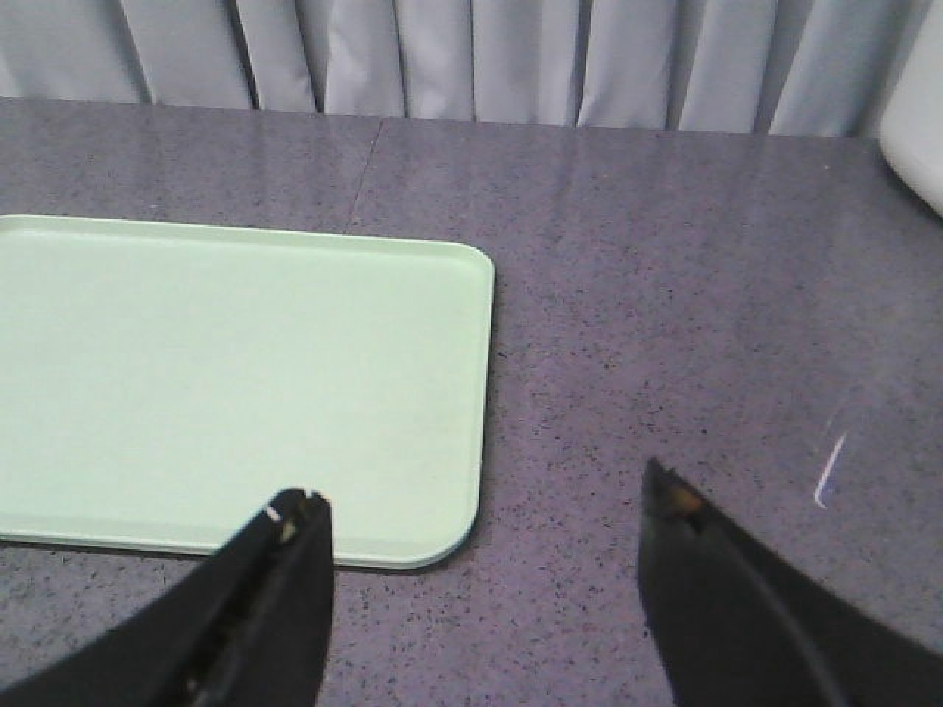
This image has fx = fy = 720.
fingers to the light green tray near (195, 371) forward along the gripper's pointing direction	29 centimetres
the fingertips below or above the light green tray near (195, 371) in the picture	below
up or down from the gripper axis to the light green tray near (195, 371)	down
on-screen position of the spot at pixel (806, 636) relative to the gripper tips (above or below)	below
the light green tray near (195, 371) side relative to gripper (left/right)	left
